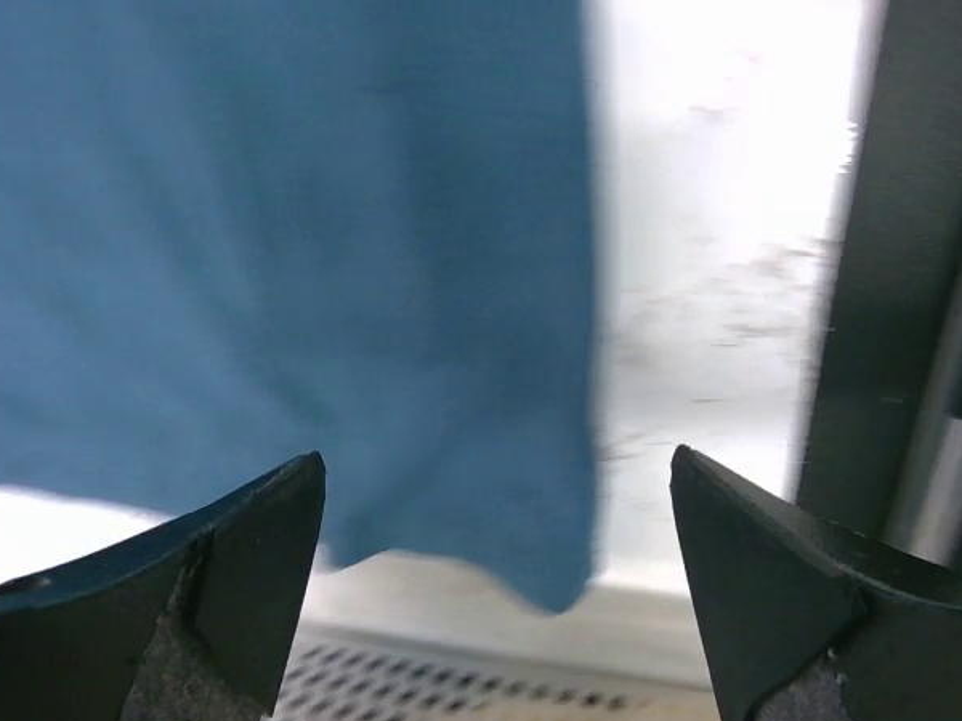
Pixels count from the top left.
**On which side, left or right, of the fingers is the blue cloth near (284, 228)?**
left

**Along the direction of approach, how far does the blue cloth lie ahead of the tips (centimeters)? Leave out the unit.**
8.7

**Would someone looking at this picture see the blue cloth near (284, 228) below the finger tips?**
no

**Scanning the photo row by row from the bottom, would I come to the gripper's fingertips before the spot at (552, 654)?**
no

